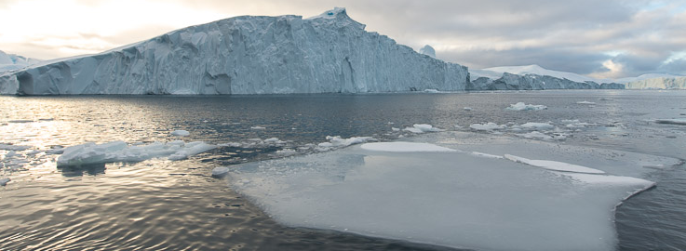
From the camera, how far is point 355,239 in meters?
6.62

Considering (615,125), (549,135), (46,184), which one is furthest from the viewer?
(615,125)

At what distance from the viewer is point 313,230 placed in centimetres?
707

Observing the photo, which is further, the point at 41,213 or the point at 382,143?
the point at 382,143

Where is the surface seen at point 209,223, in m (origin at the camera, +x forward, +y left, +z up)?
(7.40, 2.60, -1.91)

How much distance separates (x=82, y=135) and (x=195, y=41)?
44.1 m

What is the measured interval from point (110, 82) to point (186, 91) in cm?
1487

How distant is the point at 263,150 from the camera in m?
15.3

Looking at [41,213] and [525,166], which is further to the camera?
[525,166]

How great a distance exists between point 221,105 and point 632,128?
1443 inches

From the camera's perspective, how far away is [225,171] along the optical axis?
11.5 metres

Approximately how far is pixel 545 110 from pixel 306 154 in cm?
3607

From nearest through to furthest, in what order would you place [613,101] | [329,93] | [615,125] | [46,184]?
[46,184] < [615,125] < [613,101] < [329,93]

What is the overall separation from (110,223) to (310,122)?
61.3ft

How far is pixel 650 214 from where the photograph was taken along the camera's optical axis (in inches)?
296

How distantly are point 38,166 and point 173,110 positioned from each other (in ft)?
78.7

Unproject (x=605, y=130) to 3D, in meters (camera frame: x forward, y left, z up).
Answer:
(21.92, -16.18, -0.29)

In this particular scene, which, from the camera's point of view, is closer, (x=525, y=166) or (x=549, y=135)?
(x=525, y=166)

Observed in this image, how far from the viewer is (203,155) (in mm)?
14241

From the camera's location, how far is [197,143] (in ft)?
51.5

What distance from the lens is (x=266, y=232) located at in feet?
22.7

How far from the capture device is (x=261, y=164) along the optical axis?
12555 mm

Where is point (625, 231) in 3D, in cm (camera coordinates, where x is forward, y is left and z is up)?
(672, -527, -198)
